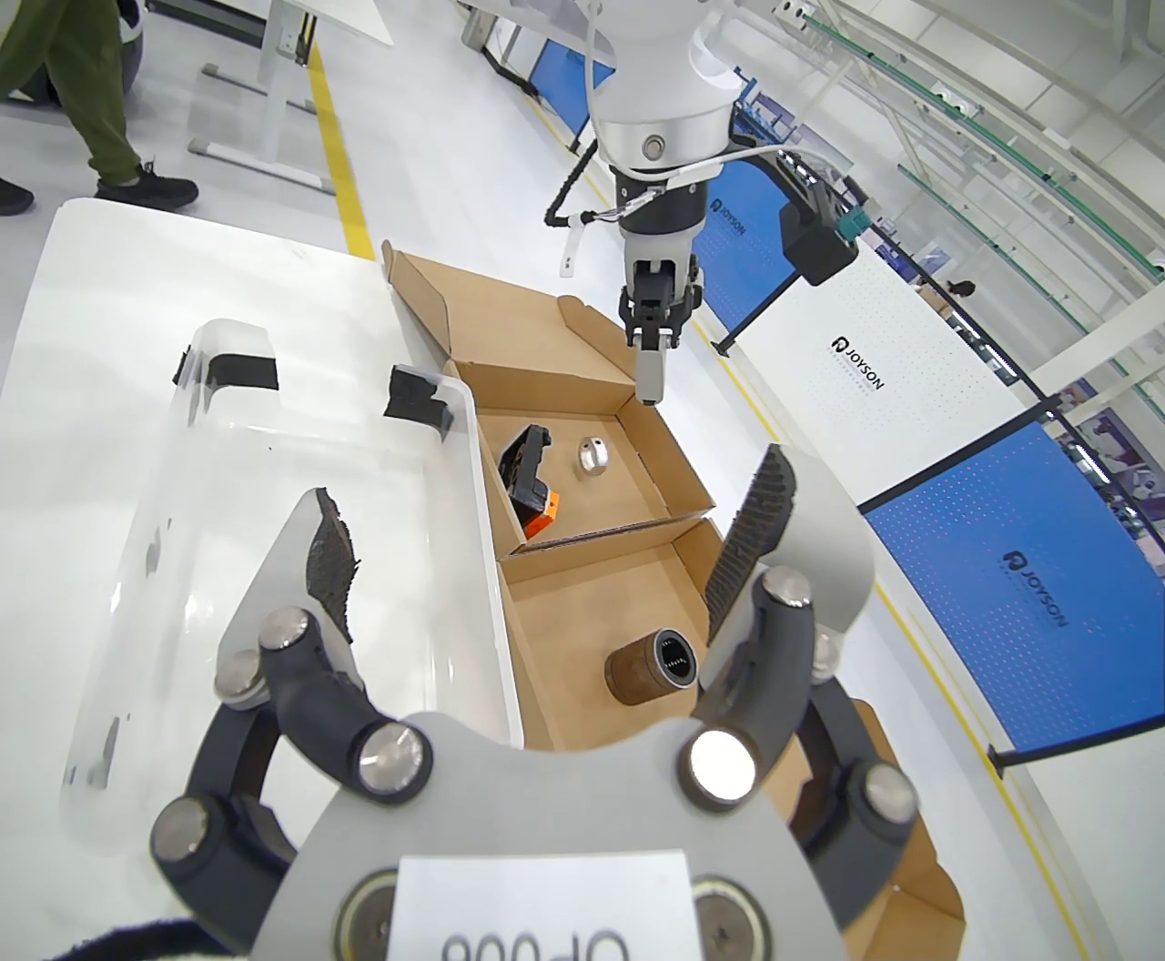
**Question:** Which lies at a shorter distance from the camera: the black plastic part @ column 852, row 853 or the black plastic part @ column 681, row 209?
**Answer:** The black plastic part @ column 852, row 853.

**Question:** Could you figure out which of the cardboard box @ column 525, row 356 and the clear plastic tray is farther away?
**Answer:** The cardboard box.

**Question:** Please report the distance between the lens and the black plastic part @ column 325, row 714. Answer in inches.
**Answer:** 2.6in.

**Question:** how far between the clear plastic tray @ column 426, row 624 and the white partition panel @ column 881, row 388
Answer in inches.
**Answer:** 113.7in.

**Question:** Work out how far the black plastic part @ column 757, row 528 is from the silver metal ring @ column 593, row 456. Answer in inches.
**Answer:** 18.2in.

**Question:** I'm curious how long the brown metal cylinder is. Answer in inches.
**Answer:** 3.2in.

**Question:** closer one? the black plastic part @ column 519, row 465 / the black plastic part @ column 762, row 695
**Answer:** The black plastic part @ column 762, row 695.

